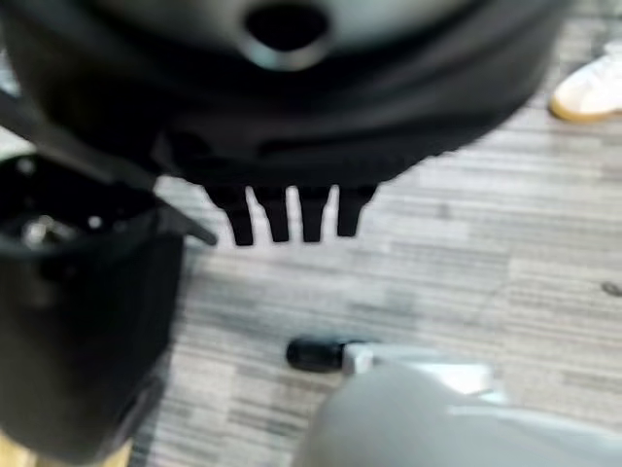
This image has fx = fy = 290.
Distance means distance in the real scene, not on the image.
Let me check the distance from the point at (x=381, y=259) to the point at (x=440, y=295). Tell me briefly.
Answer:
Around 119 mm.
I want to know how far the point at (x=202, y=395) is from the camera. Tell me briefly.
Answer:
Estimated at 547 mm.
What is the Euclidean distance between the point at (x=32, y=226) and the point at (x=170, y=250)? Tell me briefly.
Answer:
Around 34 mm.
Which is nearer to us in this shot, the point at (x=32, y=226) or the point at (x=596, y=127)? Answer in a sentence.
Answer:
The point at (x=32, y=226) sits closer.
quick check: the point at (x=440, y=295) or the point at (x=170, y=250) closer to cam? Tell me briefly.
Answer:
Closer: the point at (x=170, y=250)
